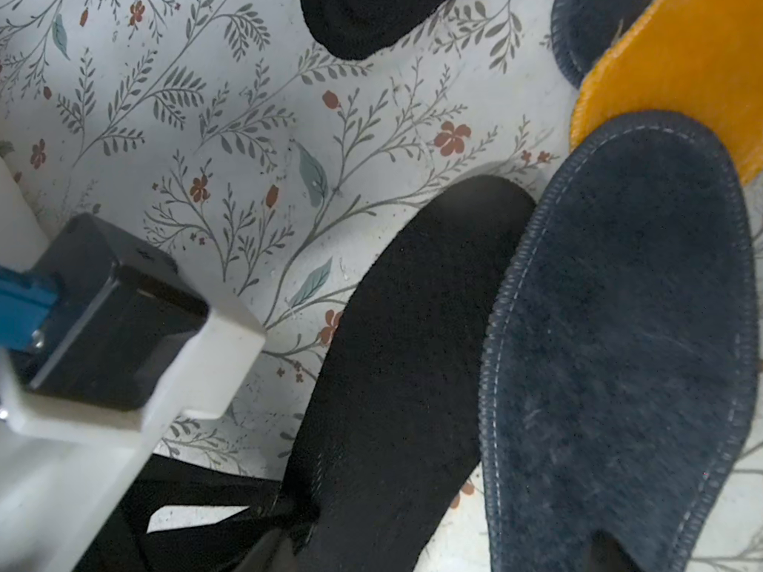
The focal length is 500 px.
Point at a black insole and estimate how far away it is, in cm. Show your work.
Position in the image: (383, 462)
Endpoints: (302, 422), (464, 481)
Apparent size = √((464 − 302)² + (481 − 422)²) = 172 px
Actual size ≈ 6.9 cm
Distance from the camera = focal length × actual size ÷ apparent size = 500 × 6.9 ÷ 172 = 20.1 cm
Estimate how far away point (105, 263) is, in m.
0.100
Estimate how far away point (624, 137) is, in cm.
16.3
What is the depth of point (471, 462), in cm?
18.4
